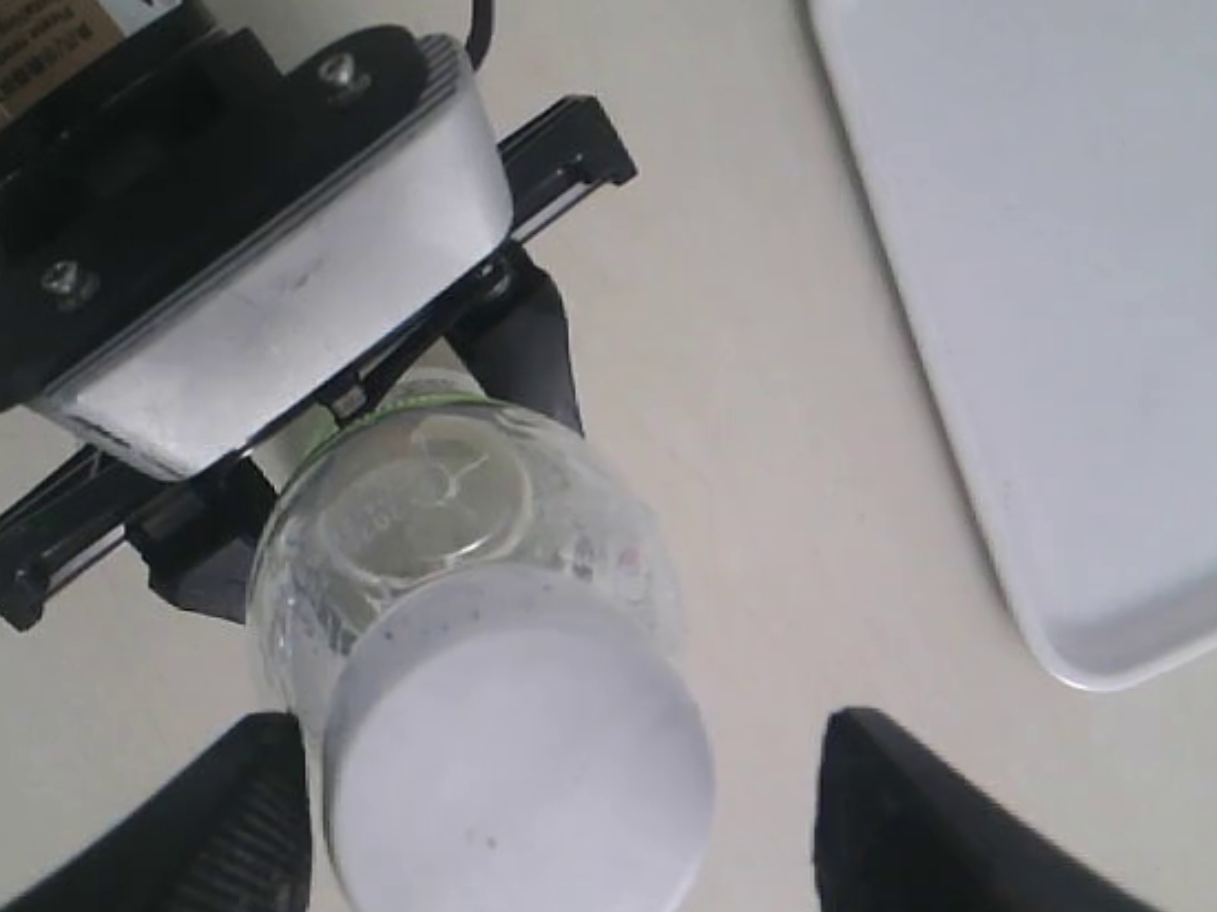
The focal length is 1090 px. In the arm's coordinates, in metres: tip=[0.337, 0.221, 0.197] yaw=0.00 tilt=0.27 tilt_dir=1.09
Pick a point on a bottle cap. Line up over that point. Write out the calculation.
Bottle cap: at (521, 831)
Going straight down, the gripper lands at: (568, 791)
Gap right in the image ≈ -0.007 m
Gap up in the image ≈ 0.003 m
Image right, in the arm's axes = (cos(yaw), sin(yaw)) = (cos(0.00), sin(0.00)) = (1.000, 0.000)
Image up, in the arm's axes = (-sin(yaw), cos(yaw)) = (0.000, 1.000)
Move = gap right × image right + gap up × image up = -0.007 × (1.000, 0.000) + 0.003 × (0.000, 1.000) = (-0.007, 0.003) m
New position = tip + move = (0.337, 0.221) + (-0.007, 0.003) = (0.330, 0.224) m
Length of the move = √((-0.007)² + 0.003²) = 0.008 m
Lined up before moving (within 0.02 m)? 0.008 < 0.02, so yes
